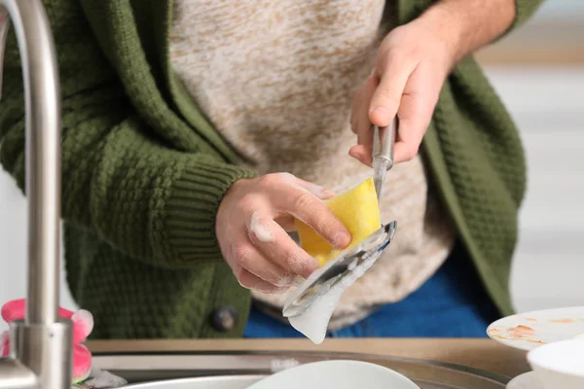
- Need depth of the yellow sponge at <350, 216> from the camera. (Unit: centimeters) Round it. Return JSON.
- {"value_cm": 105}
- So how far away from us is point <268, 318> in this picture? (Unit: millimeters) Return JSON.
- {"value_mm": 1496}
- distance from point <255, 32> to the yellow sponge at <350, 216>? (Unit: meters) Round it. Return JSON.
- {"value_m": 0.42}
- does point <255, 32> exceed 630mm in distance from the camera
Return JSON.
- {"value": true}
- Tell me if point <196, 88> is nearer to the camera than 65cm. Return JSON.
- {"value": false}
